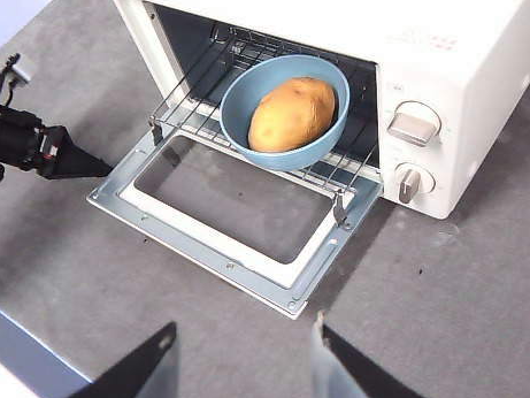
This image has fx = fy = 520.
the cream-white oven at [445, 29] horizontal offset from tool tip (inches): right by 5.6
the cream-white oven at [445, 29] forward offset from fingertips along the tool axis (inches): 11.1
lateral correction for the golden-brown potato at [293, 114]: right
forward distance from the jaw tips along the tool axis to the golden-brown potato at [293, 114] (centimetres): 35.4
